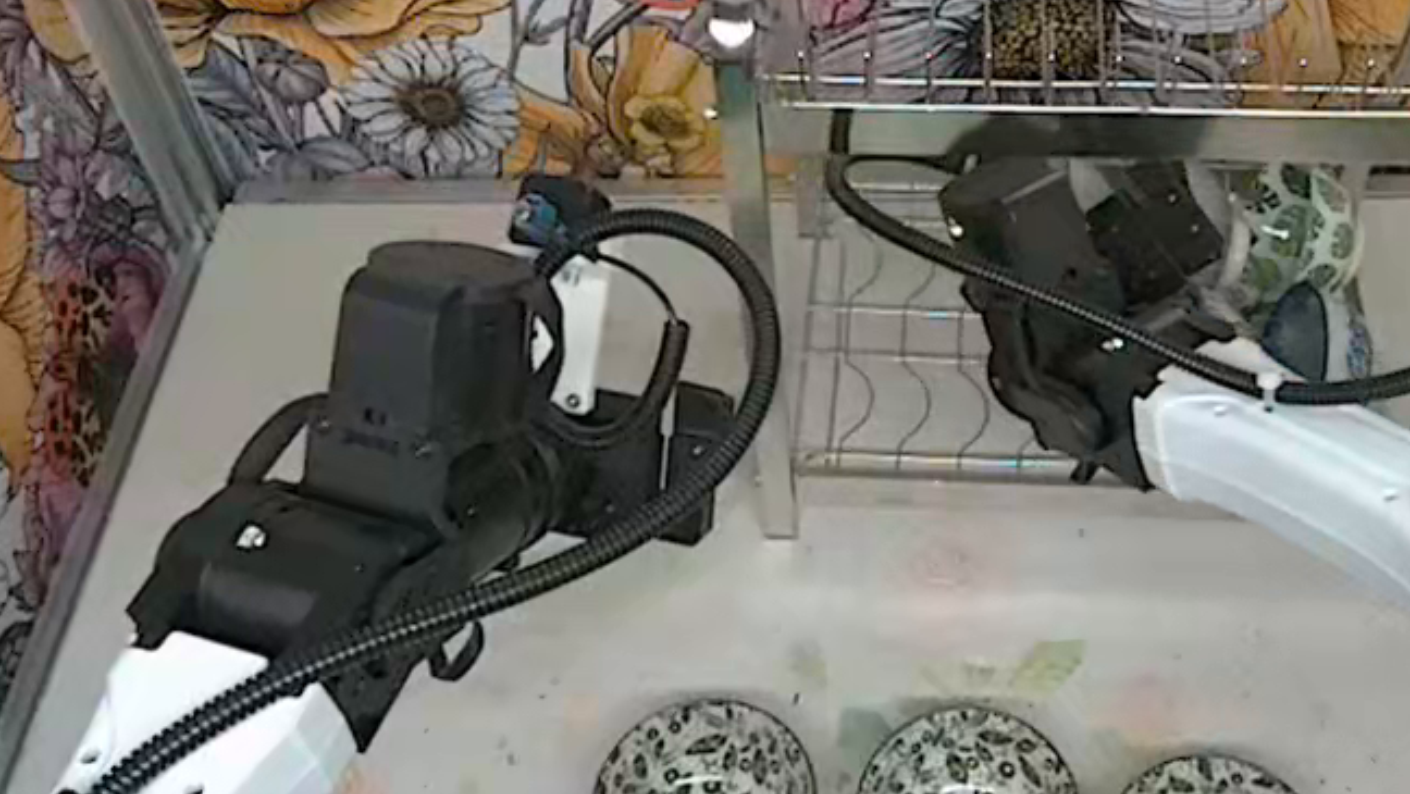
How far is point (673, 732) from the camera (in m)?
0.901
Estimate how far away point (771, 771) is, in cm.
90.8
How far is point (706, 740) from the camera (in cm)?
90.9
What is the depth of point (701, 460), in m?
0.686
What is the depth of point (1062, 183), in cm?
77.3
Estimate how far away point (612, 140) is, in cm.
123.3
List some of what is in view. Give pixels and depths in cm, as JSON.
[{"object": "green leaf pattern bowl", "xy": [1287, 218], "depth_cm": 114.1}]
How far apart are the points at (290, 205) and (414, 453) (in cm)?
76.5
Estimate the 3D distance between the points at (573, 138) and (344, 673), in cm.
77.7
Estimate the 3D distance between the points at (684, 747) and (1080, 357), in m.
0.337
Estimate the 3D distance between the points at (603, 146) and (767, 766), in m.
0.528
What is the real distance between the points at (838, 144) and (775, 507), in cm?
30.4
